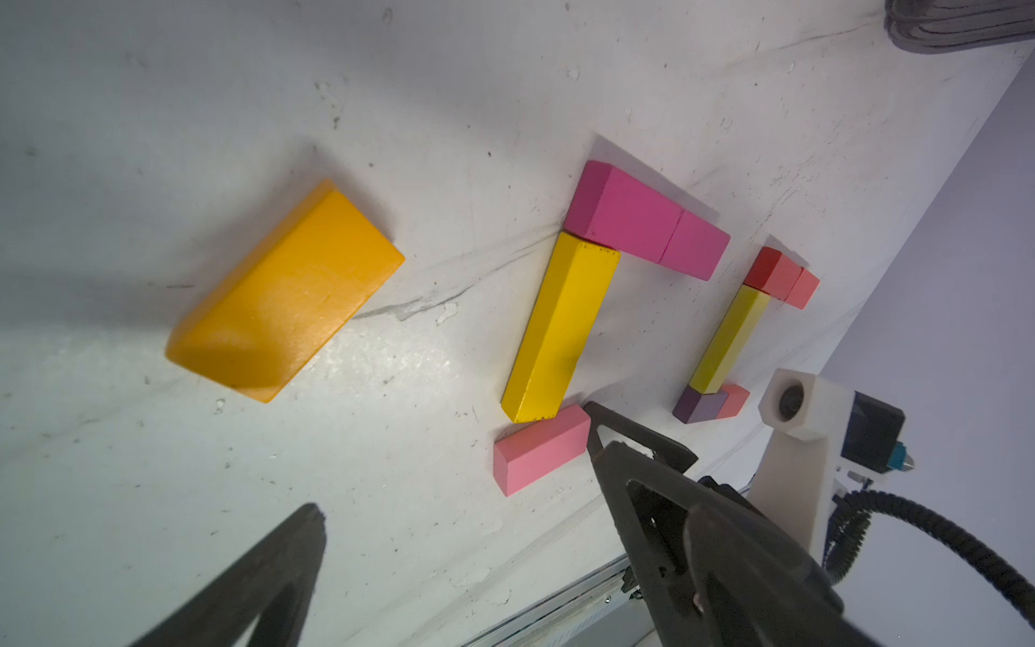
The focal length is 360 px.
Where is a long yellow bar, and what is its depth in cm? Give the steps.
Location: (584, 263)
Opposite edges: (526, 422), (591, 242)
Size in the image = √((591 − 526)² + (422 − 242)²) = 191 px
Actual size ≈ 8.9 cm
Depth = focal length × actual size / size in the image = 360 × 8.9 / 191 = 16.8 cm
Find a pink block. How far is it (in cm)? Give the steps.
Location: (547, 443)
Opposite edges: (493, 474), (589, 419)
Size in the image = √((589 − 493)² + (474 − 419)²) = 111 px
Actual size ≈ 6.4 cm
Depth = focal length × actual size / size in the image = 360 × 6.4 / 111 = 20.8 cm
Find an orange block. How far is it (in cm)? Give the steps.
Location: (314, 270)
Opposite edges: (208, 378), (366, 219)
Size in the image = √((366 − 208)² + (378 − 219)²) = 224 px
Actual size ≈ 5.8 cm
Depth = focal length × actual size / size in the image = 360 × 5.8 / 224 = 9.3 cm
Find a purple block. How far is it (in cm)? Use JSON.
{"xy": [698, 407], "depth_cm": 30.9}
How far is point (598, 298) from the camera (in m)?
0.173
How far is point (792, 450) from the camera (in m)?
0.196
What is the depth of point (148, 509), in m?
0.118
